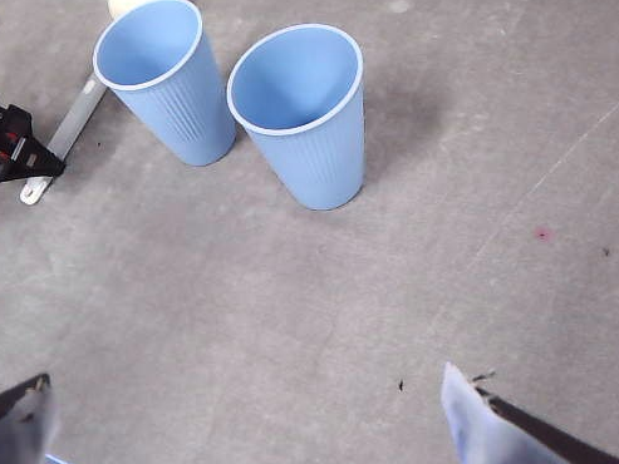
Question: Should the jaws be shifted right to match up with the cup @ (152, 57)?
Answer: No

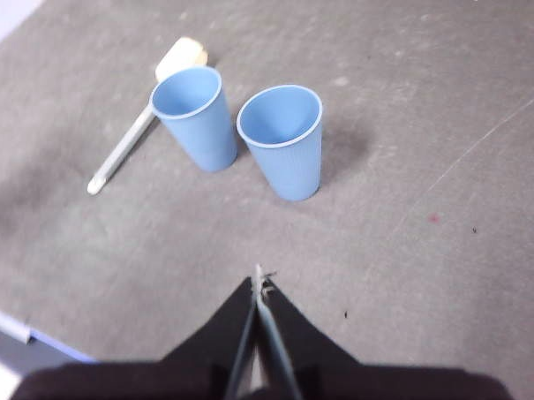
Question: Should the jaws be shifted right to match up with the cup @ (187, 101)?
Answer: No

